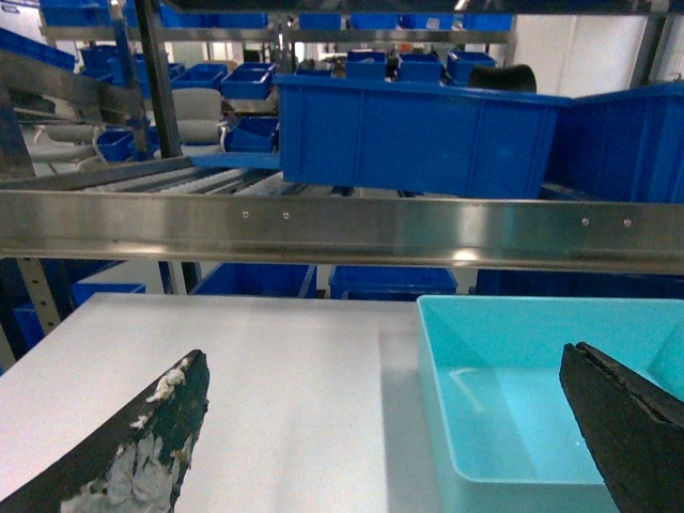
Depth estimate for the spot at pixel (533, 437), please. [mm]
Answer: 445
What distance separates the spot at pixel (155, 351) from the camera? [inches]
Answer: 22.7
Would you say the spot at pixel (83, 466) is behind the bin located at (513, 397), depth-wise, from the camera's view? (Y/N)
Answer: N
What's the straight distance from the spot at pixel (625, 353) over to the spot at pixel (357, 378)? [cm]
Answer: 32.8
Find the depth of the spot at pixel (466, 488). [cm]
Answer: 29.5
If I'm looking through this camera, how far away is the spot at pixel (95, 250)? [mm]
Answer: 630
